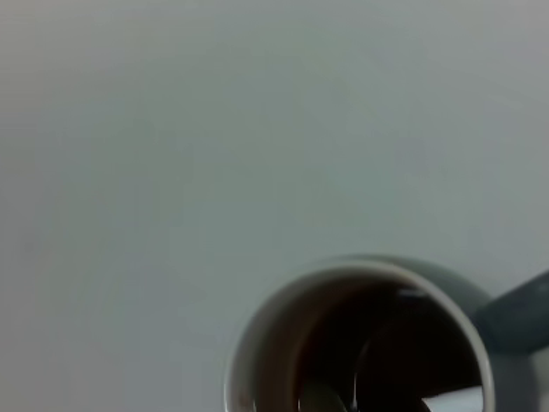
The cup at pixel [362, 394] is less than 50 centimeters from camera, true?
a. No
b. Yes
b
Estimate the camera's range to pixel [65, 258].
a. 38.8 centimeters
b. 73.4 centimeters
a
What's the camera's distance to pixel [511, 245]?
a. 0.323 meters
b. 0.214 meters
a
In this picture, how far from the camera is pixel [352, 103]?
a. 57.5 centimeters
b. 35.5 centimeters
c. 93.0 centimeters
b
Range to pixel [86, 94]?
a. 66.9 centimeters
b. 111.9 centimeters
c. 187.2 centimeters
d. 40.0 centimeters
d
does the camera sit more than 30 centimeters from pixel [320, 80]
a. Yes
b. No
a
